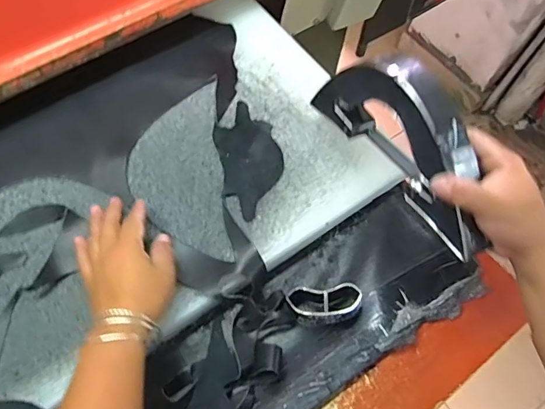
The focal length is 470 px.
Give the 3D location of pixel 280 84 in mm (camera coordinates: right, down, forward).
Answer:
(11, -163, 633)

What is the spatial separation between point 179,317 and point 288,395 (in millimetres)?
135

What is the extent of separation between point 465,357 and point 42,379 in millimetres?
430

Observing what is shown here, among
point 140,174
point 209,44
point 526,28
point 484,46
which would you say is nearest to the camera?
point 140,174

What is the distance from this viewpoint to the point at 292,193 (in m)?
0.558

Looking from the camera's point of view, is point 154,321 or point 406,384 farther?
point 406,384

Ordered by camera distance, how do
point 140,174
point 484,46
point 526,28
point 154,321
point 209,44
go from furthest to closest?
point 484,46 > point 526,28 > point 209,44 > point 140,174 > point 154,321

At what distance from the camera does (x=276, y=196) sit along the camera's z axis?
21.82 inches

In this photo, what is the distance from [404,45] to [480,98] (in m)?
0.398

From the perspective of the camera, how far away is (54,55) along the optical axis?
1.793ft

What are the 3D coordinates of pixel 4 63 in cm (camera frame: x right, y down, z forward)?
(-30.6, -16.1, 53.1)

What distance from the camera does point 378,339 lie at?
0.497 m

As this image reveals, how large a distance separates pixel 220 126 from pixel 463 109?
1.704 m

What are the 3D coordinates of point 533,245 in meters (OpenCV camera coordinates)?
(0.228, 0.036, 0.411)

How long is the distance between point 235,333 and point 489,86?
1803 millimetres

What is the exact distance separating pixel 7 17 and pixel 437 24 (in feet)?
5.837

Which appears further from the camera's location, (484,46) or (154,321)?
(484,46)

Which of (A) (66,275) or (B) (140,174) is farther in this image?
(B) (140,174)

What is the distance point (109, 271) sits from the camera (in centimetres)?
44.9

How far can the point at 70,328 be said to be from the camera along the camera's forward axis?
0.475 metres

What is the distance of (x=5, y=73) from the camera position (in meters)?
0.531

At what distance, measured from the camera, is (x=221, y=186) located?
555 millimetres

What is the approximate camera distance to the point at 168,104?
23.97 inches
